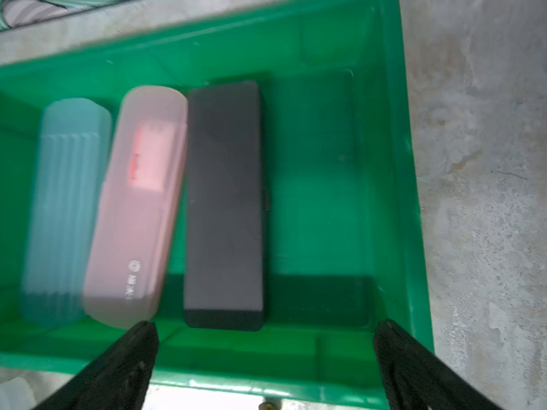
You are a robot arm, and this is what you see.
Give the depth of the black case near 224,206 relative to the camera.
around 19.1 cm
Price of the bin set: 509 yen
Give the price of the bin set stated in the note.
509 yen
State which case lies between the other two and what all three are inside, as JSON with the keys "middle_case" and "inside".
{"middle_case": "pink case", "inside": "green bin"}
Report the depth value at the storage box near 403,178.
around 13.6 cm
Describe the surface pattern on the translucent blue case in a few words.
Lengthwise parallel ridges
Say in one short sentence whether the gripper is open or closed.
The gripper is open.
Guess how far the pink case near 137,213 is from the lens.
around 21.5 cm
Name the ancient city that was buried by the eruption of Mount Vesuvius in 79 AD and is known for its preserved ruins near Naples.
The city was Pompeii.
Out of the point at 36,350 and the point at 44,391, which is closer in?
the point at 36,350
